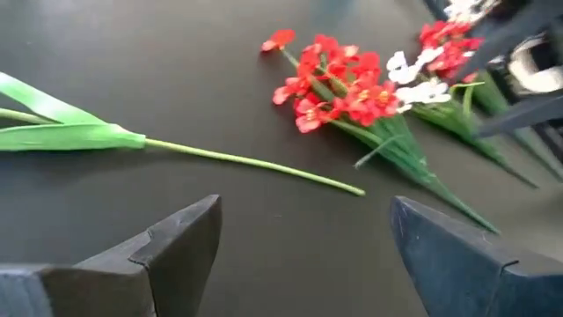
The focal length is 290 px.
Reading the picture upward from its lower edge, which comes last, the stem seen at 172,146 or the red flower seen at 284,35?
=> the red flower
If a scanner moves across this frame left to right, which of the stem seen at 172,146 or the red flower seen at 284,35 gets scanned earlier?
=> the stem
Would a coin placed midway between the red flower seen at 284,35 and the stem seen at 172,146 be on the right of the stem seen at 172,146 in the photo?
=> yes
If a background remover erased everything farther away than the nearer of the red flower seen at 284,35 and the stem seen at 172,146, would the red flower seen at 284,35 survive?
=> no
Suppose a depth-based mist overlay is applied to the picture. Which of the stem seen at 172,146 or the red flower seen at 284,35 would be hidden more by the mist?
=> the red flower
In a NumPy image array indexed as img[row, col] with row 0 at the top, is the row index of the red flower seen at 284,35 larger than that of the stem seen at 172,146?
=> no
